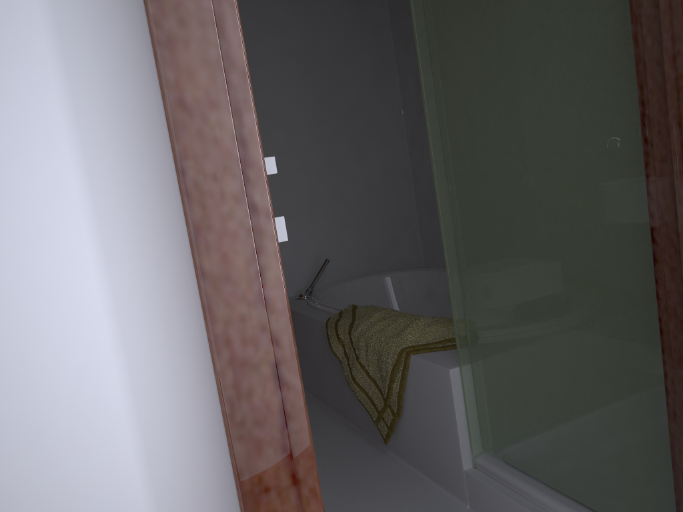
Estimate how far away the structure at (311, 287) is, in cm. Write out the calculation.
Endpoints: (329, 259), (299, 299)
Actual span ≈ 28.1 cm
Span in pixels = √((329 − 299)² + (299 − 259)²) = 50 px
Focal length ≈ 590 px
Depth = focal length × actual span / span in pixels = 590 × 28.1 / 50 = 331.6 cm
